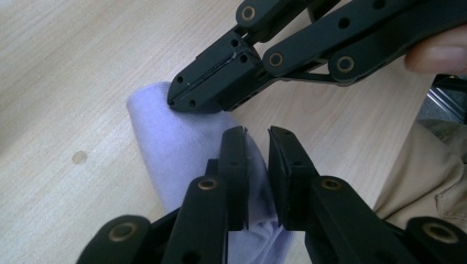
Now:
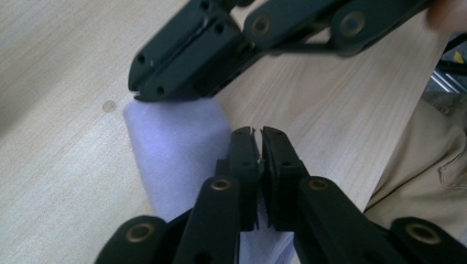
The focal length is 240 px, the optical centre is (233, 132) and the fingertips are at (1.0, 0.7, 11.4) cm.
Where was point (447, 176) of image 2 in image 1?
[444, 204]
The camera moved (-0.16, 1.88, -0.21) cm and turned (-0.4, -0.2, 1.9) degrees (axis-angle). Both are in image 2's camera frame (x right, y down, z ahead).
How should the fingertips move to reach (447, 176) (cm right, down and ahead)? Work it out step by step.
Same point in image 1: (444, 204)
Lens distortion: small
Corrected for the turn = (444, 204) rotated by (0.4, 0.2, -1.9) degrees = (447, 195)
Shift in y = 195 - 176 = 19 px
Pixels from centre = 195 - 132 = 63 px
Depth = (focal length · move down - pixels from centre · move ahead) / shift = (240 · 1.88 - 63 · (-0.21)) / 19 = (451.2 - (-13.23)) / 19 = 464.43 / 19 = 24.4 cm
Right of the camera ≈ 22.0 cm
Down from the camera ≈ 4.6 cm
From the fingertips = (right, down, depth) - fingertips = (22.0, 4.6, 24.4) - (1.0, 0.7, 11.4) = (21.0, 3.9, 13.0) cm
Between the fingers? no
